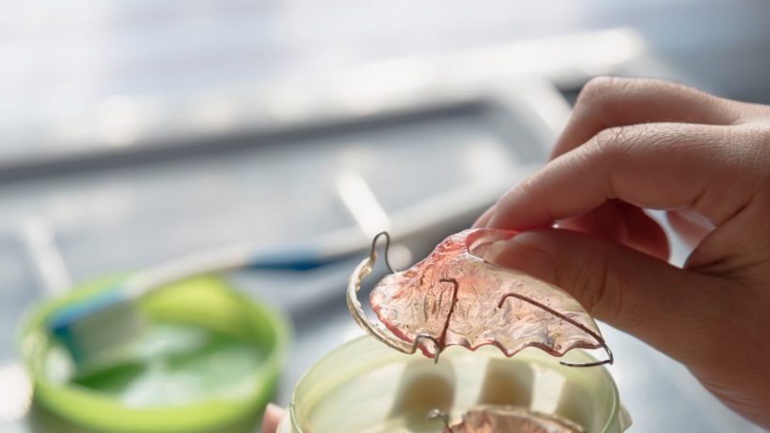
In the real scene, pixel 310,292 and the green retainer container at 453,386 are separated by 136 millimetres, point to point.
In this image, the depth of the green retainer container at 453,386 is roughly 450 millimetres.
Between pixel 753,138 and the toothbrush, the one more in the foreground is pixel 753,138.
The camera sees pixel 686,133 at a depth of 421 millimetres.
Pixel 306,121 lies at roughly 656 millimetres from the camera.
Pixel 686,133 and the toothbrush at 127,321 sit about 201 millimetres from each other.
